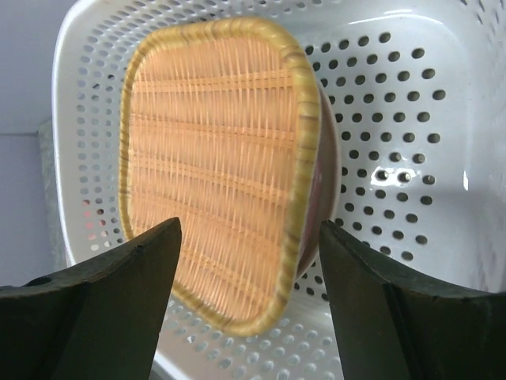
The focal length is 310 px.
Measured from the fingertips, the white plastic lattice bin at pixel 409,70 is 11.7 cm away.
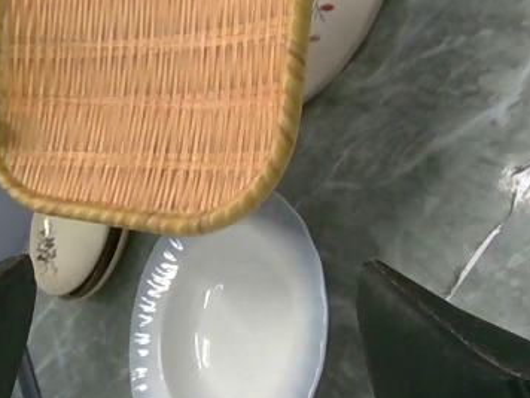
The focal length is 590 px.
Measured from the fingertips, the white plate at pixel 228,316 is 25.1 cm away.
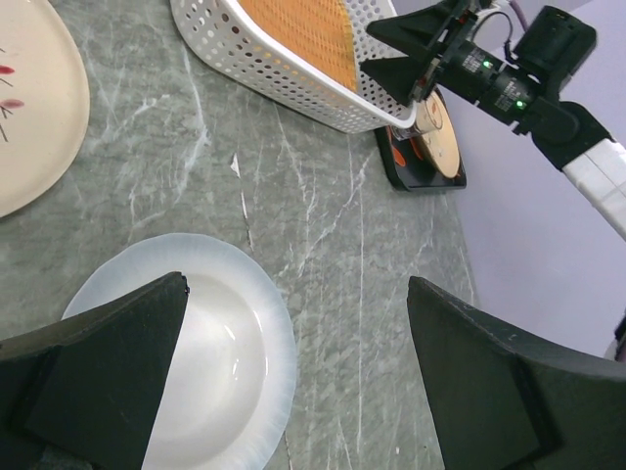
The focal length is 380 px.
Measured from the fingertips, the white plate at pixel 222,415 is 18.7 cm away.
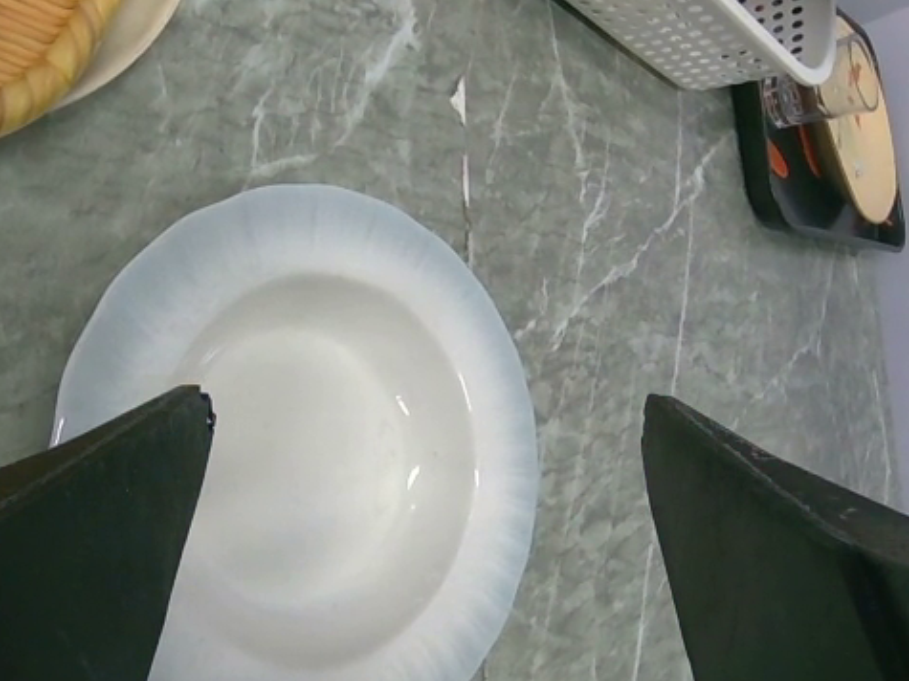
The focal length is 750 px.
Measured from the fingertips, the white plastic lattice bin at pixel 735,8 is 33.1 cm away.
